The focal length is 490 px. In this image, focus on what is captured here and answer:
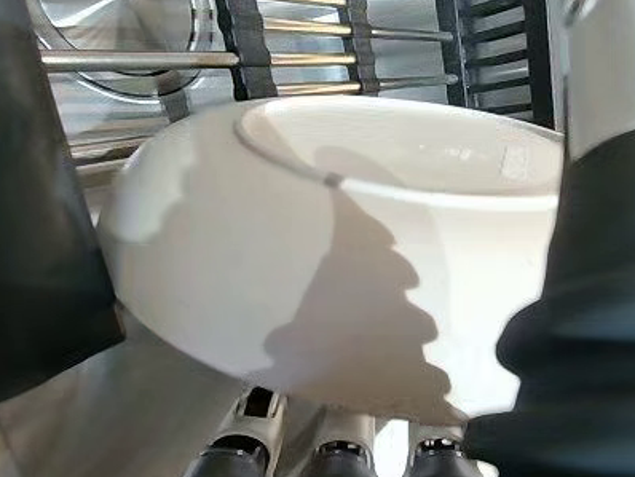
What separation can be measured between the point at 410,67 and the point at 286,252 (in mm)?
284

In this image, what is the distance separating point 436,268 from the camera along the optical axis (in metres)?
0.083

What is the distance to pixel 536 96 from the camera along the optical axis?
33.7cm

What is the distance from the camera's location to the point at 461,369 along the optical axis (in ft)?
0.270

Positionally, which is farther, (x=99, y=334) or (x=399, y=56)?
(x=399, y=56)

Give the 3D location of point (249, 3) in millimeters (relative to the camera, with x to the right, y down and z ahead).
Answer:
(-31, -112, 235)

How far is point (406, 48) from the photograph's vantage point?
0.332 meters

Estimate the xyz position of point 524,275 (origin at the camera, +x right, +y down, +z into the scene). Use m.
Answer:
(0.037, 0.007, 0.084)

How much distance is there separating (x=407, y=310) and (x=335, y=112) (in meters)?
0.086

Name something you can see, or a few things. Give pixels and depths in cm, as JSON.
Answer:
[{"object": "plate", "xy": [339, 243], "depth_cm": 8.6}]

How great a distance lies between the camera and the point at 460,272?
83mm

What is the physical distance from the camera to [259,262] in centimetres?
9.0

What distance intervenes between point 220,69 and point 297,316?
176 mm

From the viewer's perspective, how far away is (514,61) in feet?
1.098

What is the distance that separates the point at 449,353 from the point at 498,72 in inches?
12.44

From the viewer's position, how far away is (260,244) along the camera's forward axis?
0.091m

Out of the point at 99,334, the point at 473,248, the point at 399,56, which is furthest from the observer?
the point at 399,56

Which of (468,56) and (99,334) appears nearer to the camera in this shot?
(99,334)
